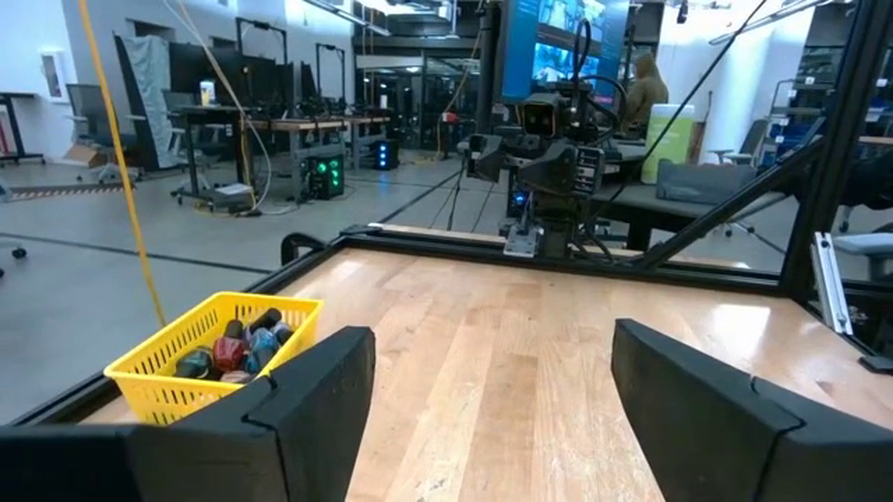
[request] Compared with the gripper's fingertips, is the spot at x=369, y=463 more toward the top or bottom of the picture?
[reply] Bottom
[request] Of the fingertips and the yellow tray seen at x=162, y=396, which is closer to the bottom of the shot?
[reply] The yellow tray seen at x=162, y=396
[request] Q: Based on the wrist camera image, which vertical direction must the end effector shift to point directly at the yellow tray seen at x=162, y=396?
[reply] Down
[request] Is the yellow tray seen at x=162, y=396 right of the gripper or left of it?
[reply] Left
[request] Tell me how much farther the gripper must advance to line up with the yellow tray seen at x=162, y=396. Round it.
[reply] 17 cm
